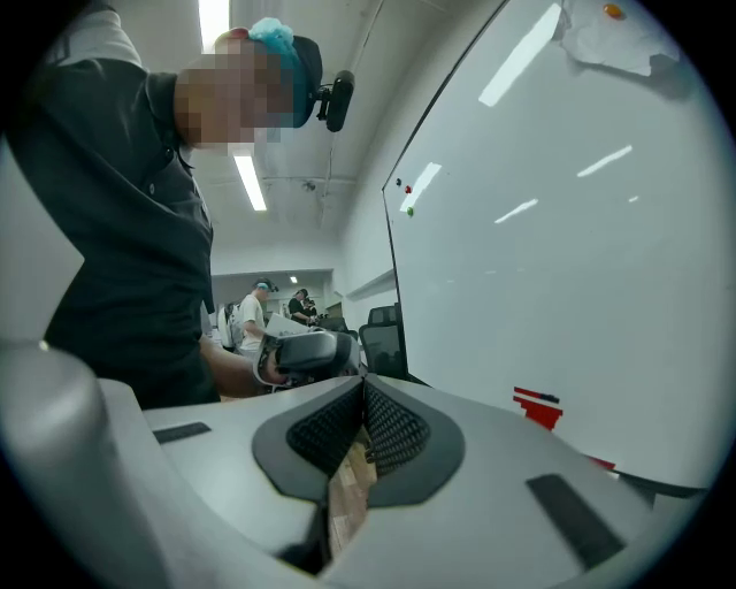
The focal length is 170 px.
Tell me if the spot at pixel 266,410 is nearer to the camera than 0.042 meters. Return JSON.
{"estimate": false}
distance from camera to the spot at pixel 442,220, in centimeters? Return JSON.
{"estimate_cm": 43.9}
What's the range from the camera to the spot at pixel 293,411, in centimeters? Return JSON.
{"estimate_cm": 6.3}
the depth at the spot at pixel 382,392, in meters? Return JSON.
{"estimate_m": 0.085}
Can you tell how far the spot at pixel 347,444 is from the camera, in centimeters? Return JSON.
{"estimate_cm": 8.4}
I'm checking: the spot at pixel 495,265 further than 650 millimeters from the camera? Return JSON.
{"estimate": false}
